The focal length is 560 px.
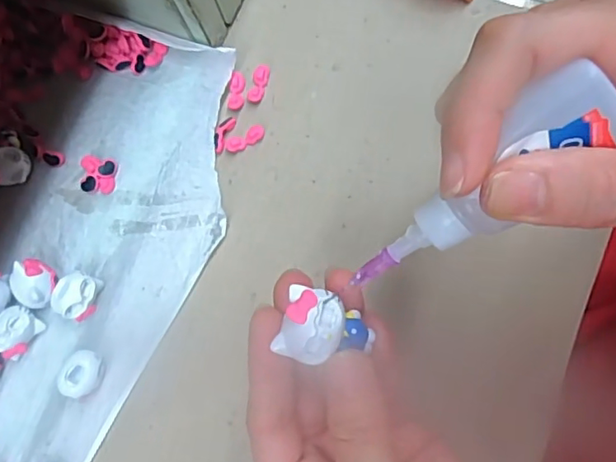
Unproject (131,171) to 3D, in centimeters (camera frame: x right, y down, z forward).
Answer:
(-10.3, -3.5, 32.8)

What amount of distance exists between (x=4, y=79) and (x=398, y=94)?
0.24m

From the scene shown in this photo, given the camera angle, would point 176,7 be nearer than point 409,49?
Yes

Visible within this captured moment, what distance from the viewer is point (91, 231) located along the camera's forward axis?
1.054 feet

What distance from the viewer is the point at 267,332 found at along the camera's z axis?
0.20 metres

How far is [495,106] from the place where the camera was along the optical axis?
0.15 metres

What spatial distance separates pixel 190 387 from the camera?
30.8 centimetres

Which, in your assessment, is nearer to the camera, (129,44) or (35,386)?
(35,386)

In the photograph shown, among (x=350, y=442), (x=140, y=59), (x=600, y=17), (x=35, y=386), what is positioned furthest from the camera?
(x=140, y=59)

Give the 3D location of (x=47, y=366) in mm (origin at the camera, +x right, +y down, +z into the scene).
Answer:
(-142, 74, 305)

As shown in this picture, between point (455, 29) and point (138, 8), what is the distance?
189 mm

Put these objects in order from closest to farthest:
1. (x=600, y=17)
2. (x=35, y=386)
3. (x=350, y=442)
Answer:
(x=600, y=17)
(x=350, y=442)
(x=35, y=386)

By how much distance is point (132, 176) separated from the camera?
328mm

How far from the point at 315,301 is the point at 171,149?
0.18 meters

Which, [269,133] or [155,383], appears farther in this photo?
[269,133]

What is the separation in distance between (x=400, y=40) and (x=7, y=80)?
24.1 cm

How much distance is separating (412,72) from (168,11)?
147 millimetres

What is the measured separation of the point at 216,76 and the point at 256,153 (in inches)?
2.04

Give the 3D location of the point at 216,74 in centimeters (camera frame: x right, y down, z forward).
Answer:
(-5.5, -9.3, 33.5)

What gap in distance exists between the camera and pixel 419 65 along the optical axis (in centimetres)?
34.4

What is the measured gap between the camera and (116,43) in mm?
337

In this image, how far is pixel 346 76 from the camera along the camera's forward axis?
34.8 centimetres

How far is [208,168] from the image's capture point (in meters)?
0.34
